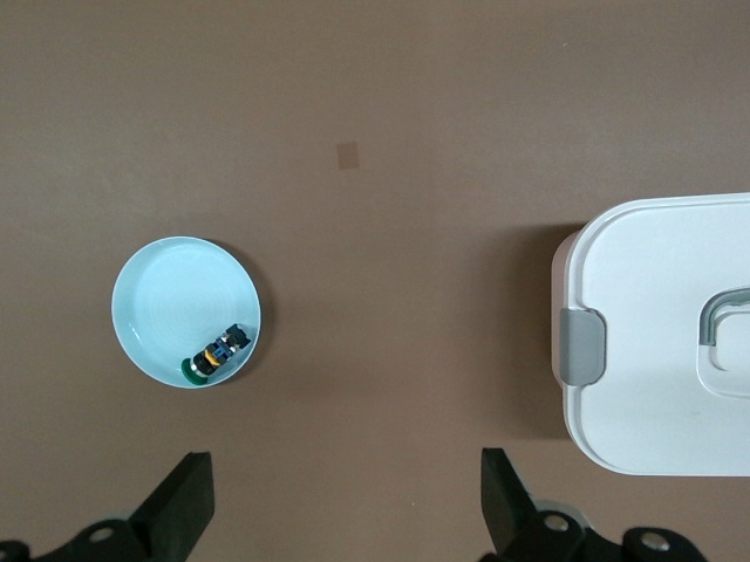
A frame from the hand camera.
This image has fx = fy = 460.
Measured across, the light blue plate at x=181, y=292 comes to 18.6 centimetres.
The photo places the light blue plate at x=181, y=292 at a depth of 55.5 centimetres.
